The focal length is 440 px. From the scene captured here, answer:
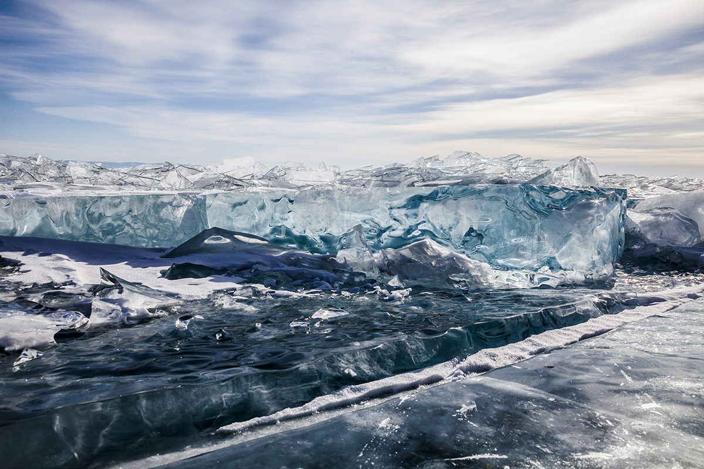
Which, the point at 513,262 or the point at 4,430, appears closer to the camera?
the point at 4,430

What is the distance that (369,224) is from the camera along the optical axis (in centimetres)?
502

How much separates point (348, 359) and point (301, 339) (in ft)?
1.35

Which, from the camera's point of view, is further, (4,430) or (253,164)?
(253,164)

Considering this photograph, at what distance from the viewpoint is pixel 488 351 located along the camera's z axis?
218 centimetres

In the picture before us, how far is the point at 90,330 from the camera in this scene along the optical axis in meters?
2.43

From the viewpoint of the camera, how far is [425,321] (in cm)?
259

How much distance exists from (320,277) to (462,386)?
2.35m

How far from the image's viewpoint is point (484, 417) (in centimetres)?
145

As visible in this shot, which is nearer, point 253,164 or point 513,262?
point 513,262

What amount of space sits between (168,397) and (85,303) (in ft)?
5.95

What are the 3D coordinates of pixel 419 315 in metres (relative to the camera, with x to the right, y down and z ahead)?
(0.42, 0.50, 2.77)

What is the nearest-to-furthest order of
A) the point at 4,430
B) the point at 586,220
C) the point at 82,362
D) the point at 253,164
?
the point at 4,430
the point at 82,362
the point at 586,220
the point at 253,164

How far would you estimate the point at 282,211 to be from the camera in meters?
5.20

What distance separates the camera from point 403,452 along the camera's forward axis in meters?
1.24

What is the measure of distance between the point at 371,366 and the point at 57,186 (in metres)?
5.02

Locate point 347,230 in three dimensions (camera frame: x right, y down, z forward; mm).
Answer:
(-50, -43, 5066)

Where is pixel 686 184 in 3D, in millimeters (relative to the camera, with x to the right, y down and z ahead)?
(6916, -1036, 9195)

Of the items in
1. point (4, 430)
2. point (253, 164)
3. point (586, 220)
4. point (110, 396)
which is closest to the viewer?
point (4, 430)

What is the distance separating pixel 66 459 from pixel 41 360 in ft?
2.88

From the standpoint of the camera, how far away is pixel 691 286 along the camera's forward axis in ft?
12.6

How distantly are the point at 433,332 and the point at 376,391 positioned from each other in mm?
663

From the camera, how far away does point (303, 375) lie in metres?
1.78
